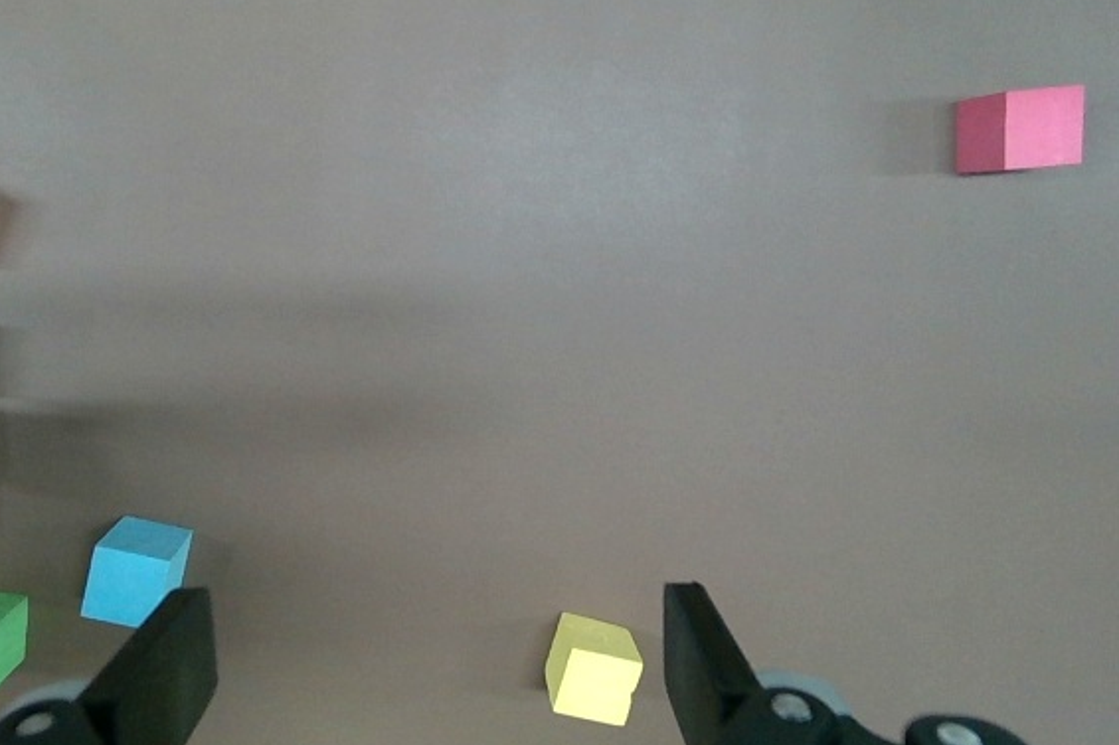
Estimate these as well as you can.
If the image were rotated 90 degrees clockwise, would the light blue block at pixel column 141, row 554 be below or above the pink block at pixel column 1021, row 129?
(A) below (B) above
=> (B) above
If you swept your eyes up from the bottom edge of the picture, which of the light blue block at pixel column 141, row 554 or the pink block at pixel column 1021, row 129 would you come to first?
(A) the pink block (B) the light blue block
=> (B) the light blue block
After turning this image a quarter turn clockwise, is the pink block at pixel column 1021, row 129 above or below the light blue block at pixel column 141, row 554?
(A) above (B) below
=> (B) below
